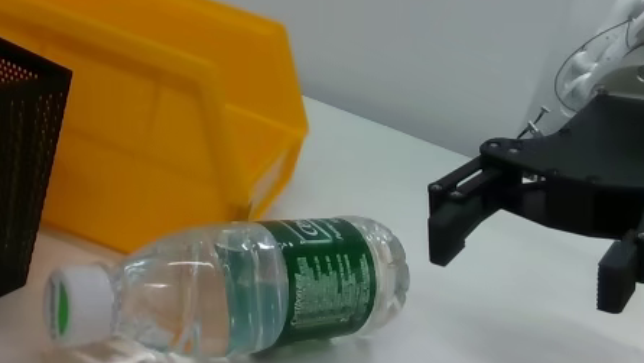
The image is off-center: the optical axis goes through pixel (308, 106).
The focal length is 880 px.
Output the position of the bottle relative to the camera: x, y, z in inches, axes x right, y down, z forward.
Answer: (-1.3, 3.1, 14.9)
